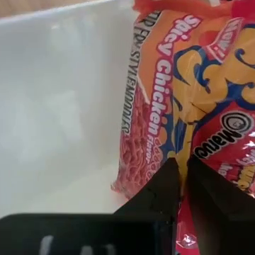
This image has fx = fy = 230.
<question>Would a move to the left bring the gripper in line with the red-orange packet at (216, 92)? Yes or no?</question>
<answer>no</answer>
